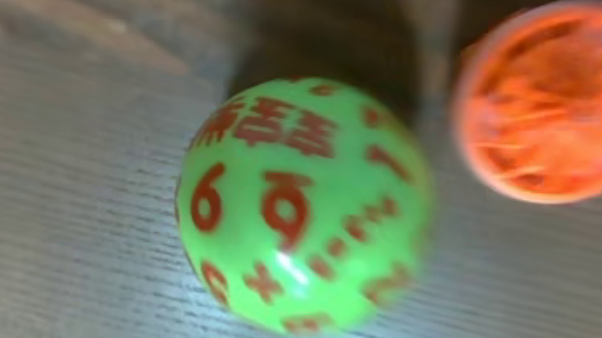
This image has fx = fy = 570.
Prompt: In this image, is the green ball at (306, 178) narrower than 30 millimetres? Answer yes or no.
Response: No.

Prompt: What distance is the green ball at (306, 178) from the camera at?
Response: 0.120 metres.

